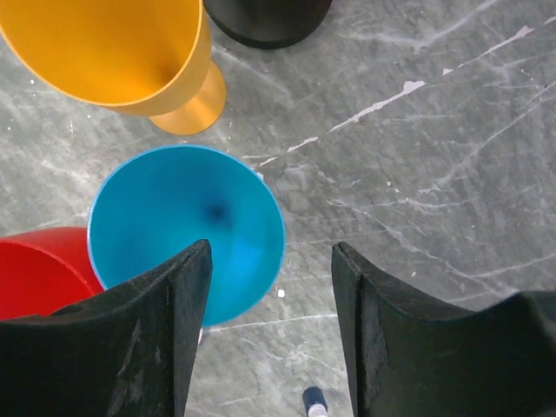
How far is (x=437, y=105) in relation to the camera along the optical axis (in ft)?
1.045

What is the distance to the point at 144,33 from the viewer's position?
8.43 inches

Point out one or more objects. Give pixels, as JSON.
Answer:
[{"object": "blue glass", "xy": [187, 229]}]

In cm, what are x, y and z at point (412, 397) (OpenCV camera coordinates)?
(2.6, 3.9, 6.8)

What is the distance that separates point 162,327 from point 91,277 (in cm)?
8.4

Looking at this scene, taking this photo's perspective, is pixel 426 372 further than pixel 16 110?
No

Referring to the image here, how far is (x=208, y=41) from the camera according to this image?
161mm

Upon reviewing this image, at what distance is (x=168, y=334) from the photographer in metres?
0.090

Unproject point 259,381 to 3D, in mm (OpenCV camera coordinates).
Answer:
(-25, 172, 332)

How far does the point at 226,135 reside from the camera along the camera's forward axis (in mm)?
305

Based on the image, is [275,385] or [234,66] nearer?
[234,66]

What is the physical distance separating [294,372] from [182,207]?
21.4cm

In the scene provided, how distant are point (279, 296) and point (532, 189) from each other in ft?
0.889

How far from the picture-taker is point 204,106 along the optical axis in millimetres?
298

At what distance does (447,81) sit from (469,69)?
24 millimetres

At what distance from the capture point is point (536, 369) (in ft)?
0.124

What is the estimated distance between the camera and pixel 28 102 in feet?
0.946
